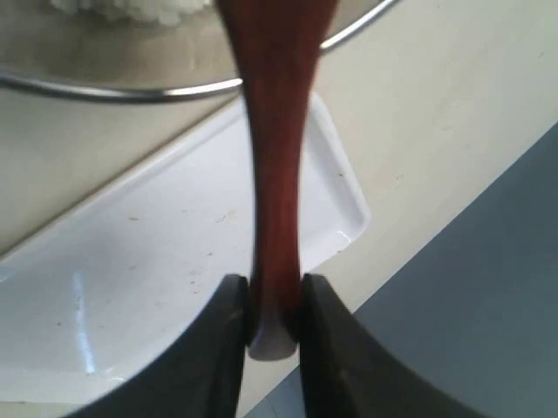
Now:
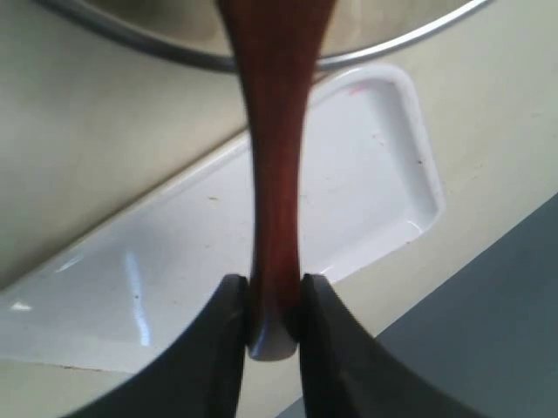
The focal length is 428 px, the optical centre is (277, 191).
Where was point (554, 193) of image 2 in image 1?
[472, 199]
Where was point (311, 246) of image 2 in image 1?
[245, 260]
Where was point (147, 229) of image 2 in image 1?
[71, 251]
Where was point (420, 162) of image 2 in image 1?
[341, 175]
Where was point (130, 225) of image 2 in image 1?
[51, 249]
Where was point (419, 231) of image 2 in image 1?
[348, 240]
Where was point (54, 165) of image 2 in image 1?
out of view
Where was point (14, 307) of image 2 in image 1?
out of view
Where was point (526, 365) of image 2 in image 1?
[458, 361]
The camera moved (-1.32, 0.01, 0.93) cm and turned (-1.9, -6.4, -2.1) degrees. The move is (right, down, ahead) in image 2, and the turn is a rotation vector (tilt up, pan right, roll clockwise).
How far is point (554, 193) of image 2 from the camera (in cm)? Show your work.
Match in image 1: (472, 199)
Lens distortion: small
Without the rotation = (472, 199) rotated by (1.9, 6.4, 2.1) degrees = (533, 193)
Parallax in x = 533 - 554 = -21 px
Pixels from centre = 533 - 277 = 256 px
Depth = (focal length * move right - pixels from centre * move ahead) / parallax = (428 * (-1.32) - 256 * 0.93) / (-21) = (-564.96 - 238.08) / (-21) = -803.04 / (-21) = 38.2 cm
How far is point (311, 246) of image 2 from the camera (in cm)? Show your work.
Match in image 1: (245, 260)
Lens distortion: small
Without the rotation = (245, 260) rotated by (1.9, 6.4, 2.1) degrees = (291, 245)
Parallax in x = 291 - 311 = -20 px
Pixels from centre = 291 - 277 = 14 px
Depth = (focal length * move right - pixels from centre * move ahead) / parallax = (428 * (-1.32) - 14 * 0.93) / (-20) = (-564.96 - 13.02) / (-20) = -577.98 / (-20) = 28.9 cm
